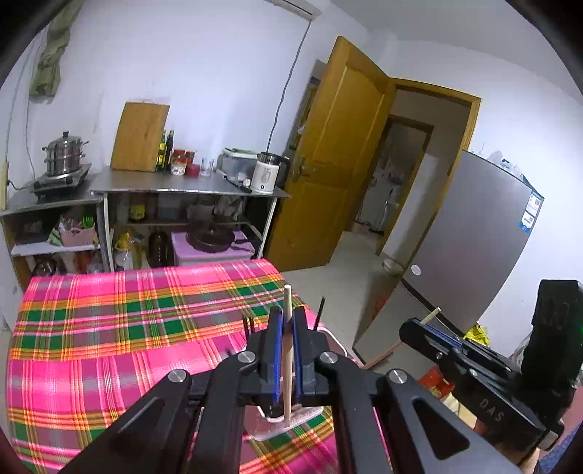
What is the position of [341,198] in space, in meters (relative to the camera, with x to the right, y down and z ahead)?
(0.454, -0.486, 1.869)

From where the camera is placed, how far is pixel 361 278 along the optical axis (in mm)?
2315

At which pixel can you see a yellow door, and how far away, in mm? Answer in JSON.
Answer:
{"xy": [339, 164], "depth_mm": 1620}

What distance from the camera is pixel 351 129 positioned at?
1.480 m

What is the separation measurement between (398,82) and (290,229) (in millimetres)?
1652

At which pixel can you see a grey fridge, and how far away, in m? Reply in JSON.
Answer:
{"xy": [473, 255], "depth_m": 0.771}

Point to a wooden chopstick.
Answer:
(288, 317)

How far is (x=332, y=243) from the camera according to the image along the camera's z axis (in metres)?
2.163

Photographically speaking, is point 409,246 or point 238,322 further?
point 409,246

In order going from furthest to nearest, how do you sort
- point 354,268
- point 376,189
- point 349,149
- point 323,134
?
point 376,189 → point 354,268 → point 349,149 → point 323,134

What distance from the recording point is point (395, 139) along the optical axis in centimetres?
293.8

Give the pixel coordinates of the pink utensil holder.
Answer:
[276, 427]

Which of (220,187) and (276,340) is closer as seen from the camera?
(276,340)

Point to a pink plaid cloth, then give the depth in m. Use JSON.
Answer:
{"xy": [109, 328], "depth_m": 0.320}

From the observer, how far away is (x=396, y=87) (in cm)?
142.2

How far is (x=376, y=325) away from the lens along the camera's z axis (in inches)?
49.11

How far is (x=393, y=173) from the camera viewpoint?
350.2cm

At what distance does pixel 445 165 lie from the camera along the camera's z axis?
2108mm

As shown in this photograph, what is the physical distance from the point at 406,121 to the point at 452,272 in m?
2.658

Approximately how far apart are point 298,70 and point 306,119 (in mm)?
523

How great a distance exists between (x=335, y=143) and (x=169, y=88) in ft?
4.052

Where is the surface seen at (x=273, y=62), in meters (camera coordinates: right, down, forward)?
(-0.115, -1.400, 1.184)
